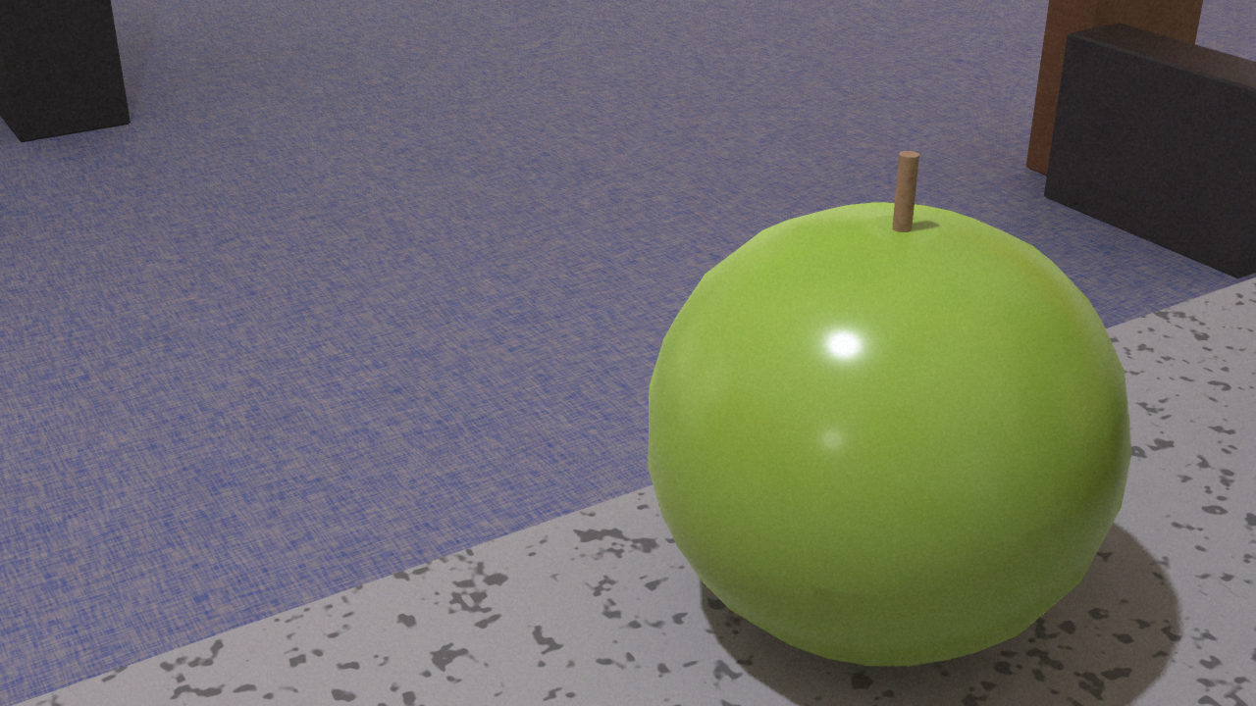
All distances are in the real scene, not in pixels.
Let me check the distance from the spot at pixel x=603, y=192 to the spot at pixel x=1125, y=522. Reply in plain English.
Close to 212.3 centimetres.
Find the distance between the spot at pixel x=463, y=385 and the camera. Reply in plain English.
Estimated at 176.8 centimetres.
Camera-to-spot at pixel x=909, y=237 range? Reply in plain English.
18.5 centimetres.
